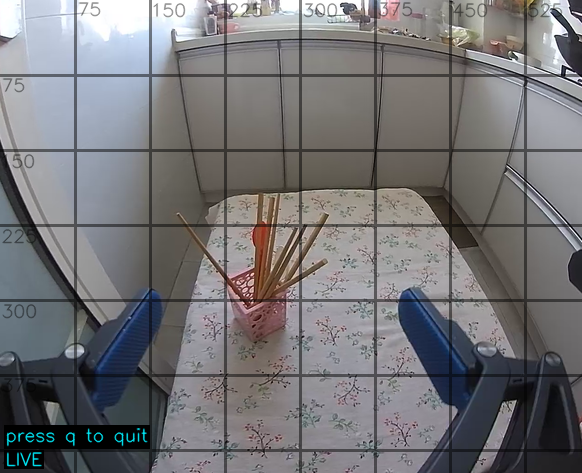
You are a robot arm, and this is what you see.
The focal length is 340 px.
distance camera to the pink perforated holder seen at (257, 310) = 0.390 m
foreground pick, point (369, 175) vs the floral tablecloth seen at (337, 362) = The floral tablecloth seen at (337, 362)
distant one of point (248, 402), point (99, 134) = Point (99, 134)
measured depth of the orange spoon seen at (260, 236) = 0.437 m
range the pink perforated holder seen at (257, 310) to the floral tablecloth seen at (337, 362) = 0.158 m
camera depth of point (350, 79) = 0.935 m
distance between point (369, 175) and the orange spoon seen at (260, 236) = 0.898 m
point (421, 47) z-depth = 0.833 m
